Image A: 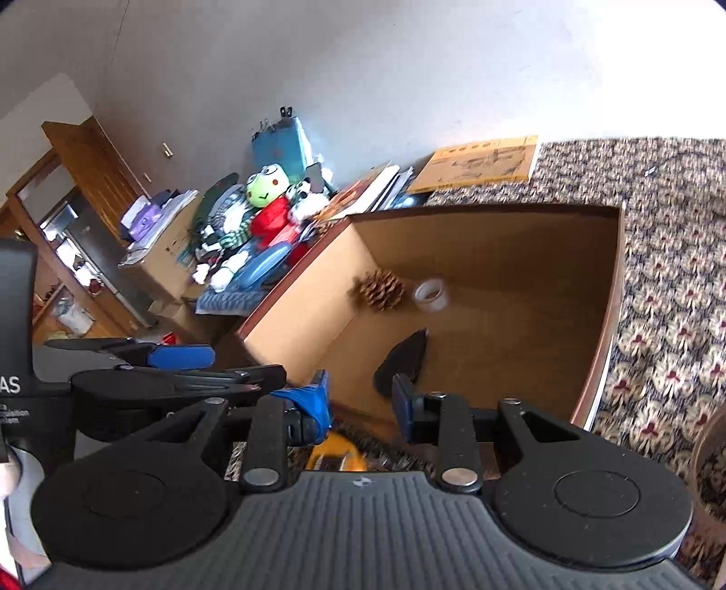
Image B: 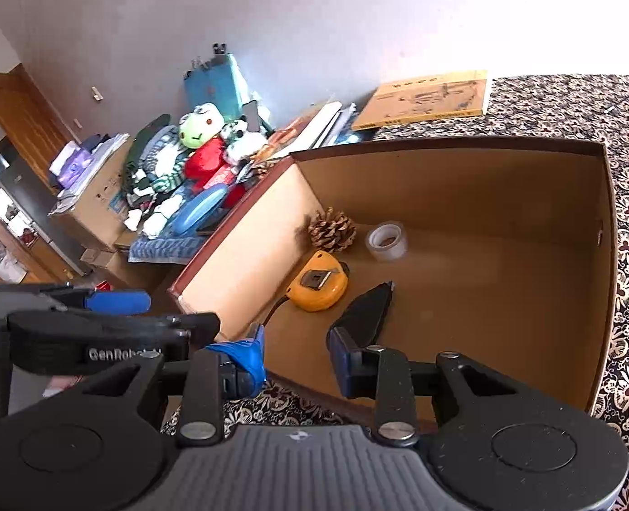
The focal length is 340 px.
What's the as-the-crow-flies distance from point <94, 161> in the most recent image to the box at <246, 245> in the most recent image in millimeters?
I get 1023 mm.

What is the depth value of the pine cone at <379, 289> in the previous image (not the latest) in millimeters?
It's about 421 mm away.

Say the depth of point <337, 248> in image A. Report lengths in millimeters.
I'd estimate 421 mm.

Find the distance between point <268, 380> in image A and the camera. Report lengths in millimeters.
Estimated at 187 mm.

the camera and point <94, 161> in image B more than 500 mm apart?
Yep

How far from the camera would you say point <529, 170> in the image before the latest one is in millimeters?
The camera is 497 mm from point <529, 170> in the image before the latest one.

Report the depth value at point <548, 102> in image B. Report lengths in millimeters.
It's about 397 mm away.

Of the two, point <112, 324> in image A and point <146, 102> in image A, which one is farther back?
Point <112, 324> in image A, it's more distant.

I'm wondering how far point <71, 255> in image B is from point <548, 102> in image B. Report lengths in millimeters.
Roughly 4119 mm in a straight line.

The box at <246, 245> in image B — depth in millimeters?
Depth: 349 mm.

